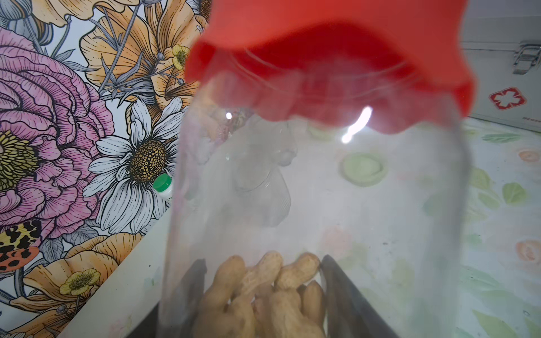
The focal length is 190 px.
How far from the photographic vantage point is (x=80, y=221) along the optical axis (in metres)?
0.396

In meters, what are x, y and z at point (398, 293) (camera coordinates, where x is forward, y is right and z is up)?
(0.261, 0.185, -0.168)

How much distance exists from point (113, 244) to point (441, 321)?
24.33 inches

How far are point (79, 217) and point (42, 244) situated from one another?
0.211 feet

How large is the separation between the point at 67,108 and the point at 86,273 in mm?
333

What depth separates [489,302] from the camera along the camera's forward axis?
22.3 centimetres

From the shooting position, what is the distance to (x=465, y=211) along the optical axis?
28.5 cm

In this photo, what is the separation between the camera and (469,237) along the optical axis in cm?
26.4

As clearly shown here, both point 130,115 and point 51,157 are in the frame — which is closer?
point 51,157

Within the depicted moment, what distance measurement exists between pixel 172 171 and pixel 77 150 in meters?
0.193

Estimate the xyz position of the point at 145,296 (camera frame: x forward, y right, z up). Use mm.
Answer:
(386, -242, -254)

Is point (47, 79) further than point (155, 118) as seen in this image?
No

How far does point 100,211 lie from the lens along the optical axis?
0.419 meters

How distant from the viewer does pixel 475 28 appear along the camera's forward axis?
11.44 inches

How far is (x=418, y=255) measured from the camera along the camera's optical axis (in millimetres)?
277

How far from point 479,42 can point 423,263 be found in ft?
1.078

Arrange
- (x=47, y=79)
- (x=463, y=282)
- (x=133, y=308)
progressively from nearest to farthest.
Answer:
(x=463, y=282)
(x=47, y=79)
(x=133, y=308)

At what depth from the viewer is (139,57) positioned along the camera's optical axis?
0.411 m

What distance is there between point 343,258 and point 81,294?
56.4cm

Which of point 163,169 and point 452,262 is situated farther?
point 163,169

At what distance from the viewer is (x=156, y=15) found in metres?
0.416

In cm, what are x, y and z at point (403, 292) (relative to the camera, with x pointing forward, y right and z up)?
(26.1, 19.1, -16.6)

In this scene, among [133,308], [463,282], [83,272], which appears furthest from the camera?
[83,272]
